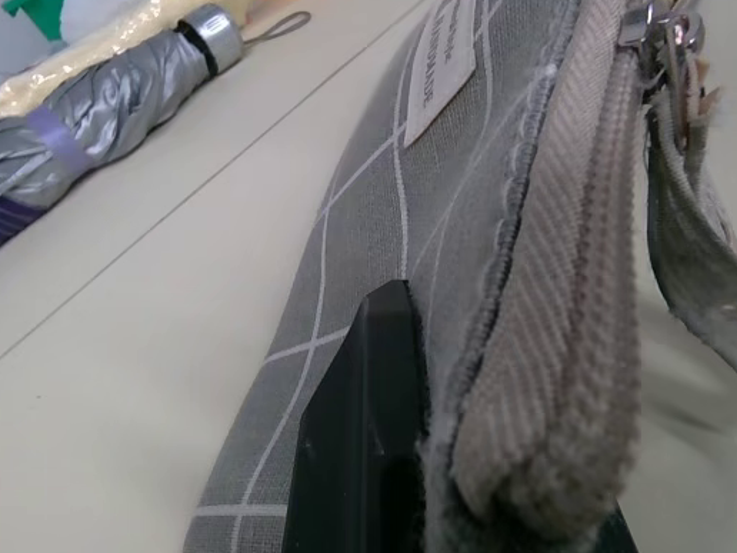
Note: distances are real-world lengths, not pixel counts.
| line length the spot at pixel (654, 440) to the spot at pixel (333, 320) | 6.9 cm |
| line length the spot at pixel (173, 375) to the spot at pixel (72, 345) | 6.3 cm |
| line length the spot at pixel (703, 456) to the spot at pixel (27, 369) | 21.9 cm |
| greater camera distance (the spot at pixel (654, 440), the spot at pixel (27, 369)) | the spot at pixel (27, 369) |
